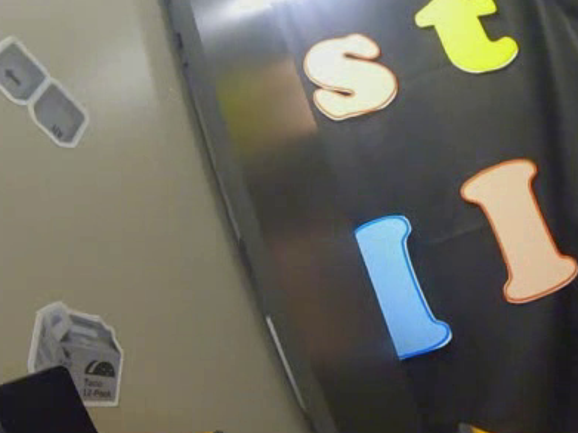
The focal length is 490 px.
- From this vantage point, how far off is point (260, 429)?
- Approx. 239 millimeters
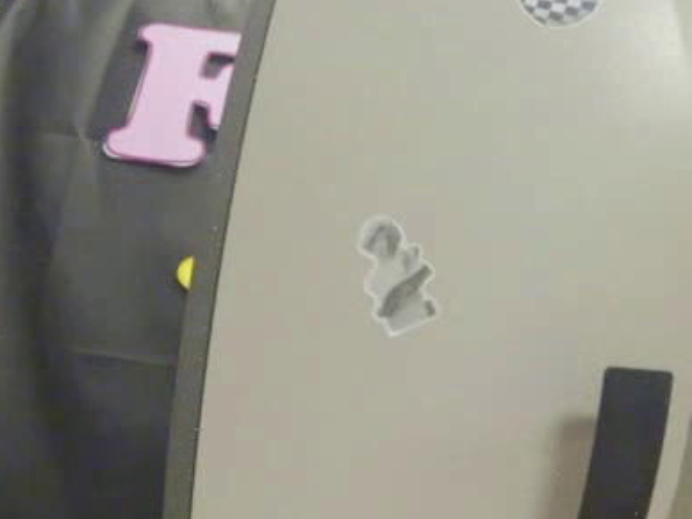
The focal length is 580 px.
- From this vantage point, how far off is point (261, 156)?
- Approx. 342 millimeters
